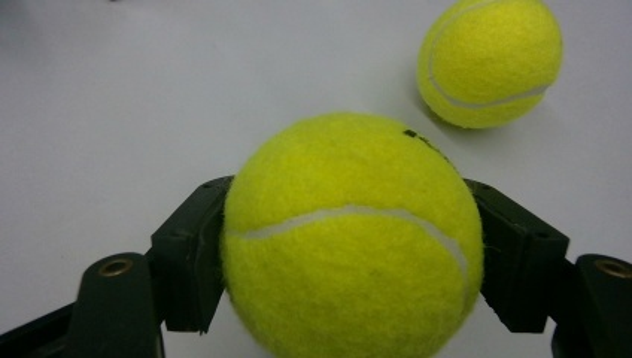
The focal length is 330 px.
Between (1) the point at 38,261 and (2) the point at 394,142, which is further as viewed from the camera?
(1) the point at 38,261

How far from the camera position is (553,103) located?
0.661 ft

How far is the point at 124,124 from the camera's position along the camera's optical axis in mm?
178

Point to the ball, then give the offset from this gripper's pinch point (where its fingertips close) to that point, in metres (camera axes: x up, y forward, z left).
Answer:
[351,239], offset (-0.005, -0.053, 0.002)

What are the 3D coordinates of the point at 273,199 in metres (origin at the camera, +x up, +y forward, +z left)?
(-0.004, 0.065, 0.008)

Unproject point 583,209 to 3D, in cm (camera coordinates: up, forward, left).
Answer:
(-1.7, 17.1, -14.3)

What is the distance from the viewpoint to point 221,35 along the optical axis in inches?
8.36

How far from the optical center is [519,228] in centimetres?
7.1

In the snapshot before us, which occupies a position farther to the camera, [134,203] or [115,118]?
[115,118]

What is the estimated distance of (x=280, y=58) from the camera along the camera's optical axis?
20.6 centimetres

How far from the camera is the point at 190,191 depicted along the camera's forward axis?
163mm

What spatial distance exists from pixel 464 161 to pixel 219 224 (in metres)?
0.147

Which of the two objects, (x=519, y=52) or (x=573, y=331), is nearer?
(x=573, y=331)

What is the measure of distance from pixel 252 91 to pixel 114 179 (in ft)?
0.290

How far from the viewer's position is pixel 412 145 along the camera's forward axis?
70 millimetres

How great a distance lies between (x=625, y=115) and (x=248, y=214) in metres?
0.250

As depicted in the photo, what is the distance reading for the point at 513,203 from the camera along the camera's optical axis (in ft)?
0.268
